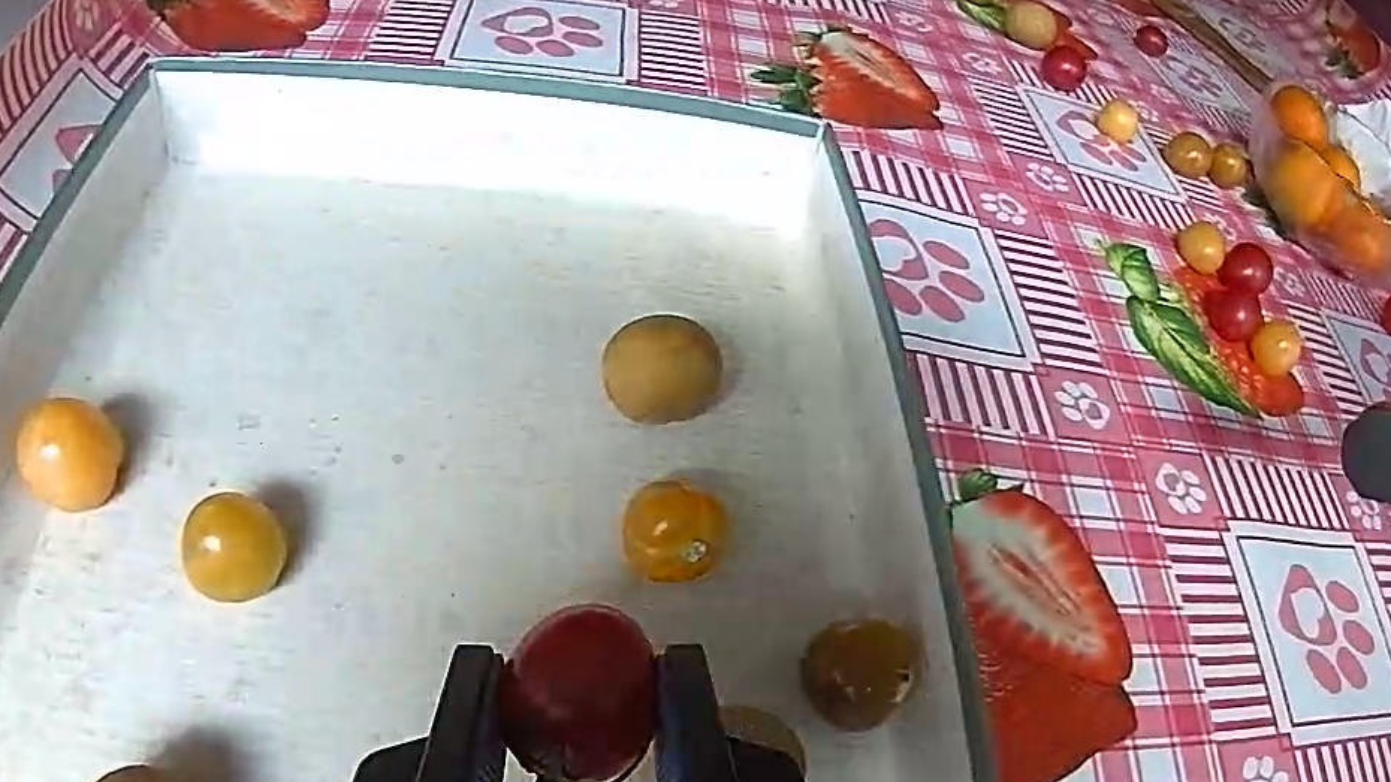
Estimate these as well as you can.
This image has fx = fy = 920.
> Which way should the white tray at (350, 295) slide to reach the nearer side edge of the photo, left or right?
left
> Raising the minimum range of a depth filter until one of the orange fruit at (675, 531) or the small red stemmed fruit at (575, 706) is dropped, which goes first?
the small red stemmed fruit
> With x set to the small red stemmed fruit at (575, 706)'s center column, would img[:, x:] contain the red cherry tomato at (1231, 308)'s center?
yes
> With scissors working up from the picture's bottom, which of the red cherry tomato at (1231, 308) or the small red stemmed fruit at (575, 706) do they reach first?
the small red stemmed fruit
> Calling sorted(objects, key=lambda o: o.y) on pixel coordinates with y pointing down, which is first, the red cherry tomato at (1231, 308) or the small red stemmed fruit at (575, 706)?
the red cherry tomato
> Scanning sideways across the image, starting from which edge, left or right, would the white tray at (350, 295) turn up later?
right
